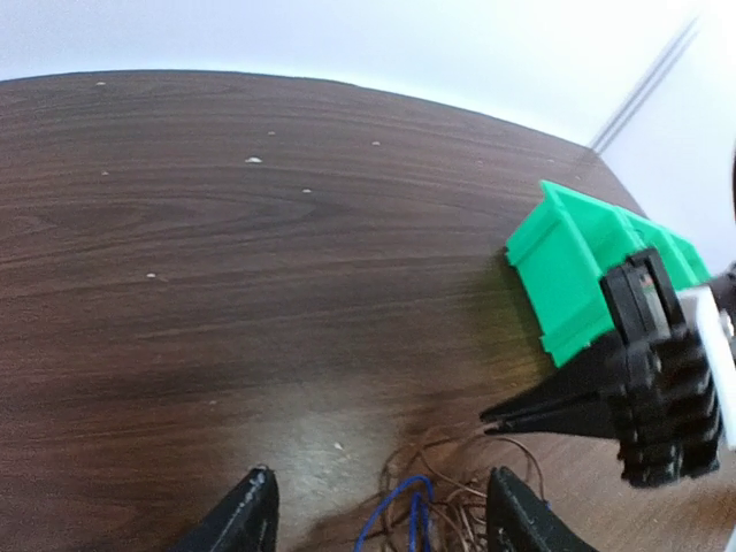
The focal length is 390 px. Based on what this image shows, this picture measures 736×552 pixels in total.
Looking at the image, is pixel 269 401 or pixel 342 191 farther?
pixel 342 191

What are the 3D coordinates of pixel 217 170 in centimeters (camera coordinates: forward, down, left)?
(28.4, -9.4, 12.9)

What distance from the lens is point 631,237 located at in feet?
1.084

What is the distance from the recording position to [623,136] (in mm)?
721

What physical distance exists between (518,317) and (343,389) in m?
0.171

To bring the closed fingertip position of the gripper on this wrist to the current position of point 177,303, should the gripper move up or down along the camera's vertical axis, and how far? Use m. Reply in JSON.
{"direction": "up", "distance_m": 0.043}

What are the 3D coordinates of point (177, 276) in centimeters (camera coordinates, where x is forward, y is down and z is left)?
(22.0, -0.6, 12.5)

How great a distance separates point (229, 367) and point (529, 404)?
157 millimetres

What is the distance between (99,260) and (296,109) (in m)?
0.259

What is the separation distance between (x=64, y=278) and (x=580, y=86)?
2.659ft

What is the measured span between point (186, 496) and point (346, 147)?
0.324 meters

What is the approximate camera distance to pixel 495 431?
0.568ft

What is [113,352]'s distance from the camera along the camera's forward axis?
0.584ft

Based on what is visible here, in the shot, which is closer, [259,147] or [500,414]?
[500,414]

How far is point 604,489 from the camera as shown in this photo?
0.795 ft

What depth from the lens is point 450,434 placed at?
0.749ft

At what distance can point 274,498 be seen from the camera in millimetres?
93

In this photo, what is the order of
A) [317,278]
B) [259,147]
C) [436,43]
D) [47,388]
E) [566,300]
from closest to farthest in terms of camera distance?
[47,388] → [317,278] → [566,300] → [259,147] → [436,43]

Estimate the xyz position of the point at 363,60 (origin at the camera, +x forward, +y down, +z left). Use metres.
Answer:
(0.460, -0.305, 0.019)

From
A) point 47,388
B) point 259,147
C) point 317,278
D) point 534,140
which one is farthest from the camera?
point 534,140

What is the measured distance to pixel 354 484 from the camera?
7.48 inches

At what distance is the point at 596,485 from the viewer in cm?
24.2

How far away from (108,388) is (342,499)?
0.454 feet

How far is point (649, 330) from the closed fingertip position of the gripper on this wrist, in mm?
119

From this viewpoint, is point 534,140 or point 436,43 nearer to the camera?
point 436,43

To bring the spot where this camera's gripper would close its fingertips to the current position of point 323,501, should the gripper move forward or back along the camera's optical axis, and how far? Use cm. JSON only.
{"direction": "forward", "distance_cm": 8.6}

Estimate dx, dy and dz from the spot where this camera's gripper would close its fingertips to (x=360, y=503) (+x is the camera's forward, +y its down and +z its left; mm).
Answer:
(92, 63, 10)
